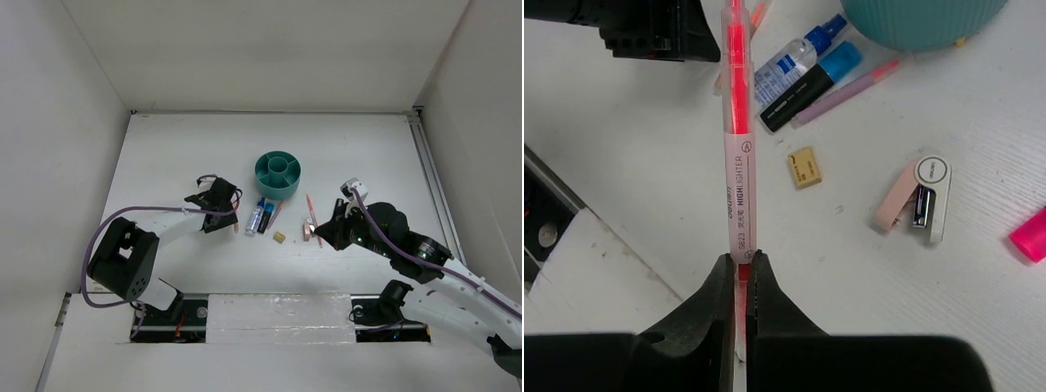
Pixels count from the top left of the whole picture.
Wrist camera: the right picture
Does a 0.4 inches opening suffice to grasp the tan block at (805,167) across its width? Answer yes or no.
No.
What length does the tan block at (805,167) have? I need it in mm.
35 millimeters.
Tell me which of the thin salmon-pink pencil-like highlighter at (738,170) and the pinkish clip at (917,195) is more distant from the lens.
the pinkish clip
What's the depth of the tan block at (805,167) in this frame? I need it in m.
Around 0.349 meters.
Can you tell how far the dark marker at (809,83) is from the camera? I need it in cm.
35.9 centimeters from the camera.
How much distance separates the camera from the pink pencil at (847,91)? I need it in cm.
Its depth is about 35.1 centimeters.
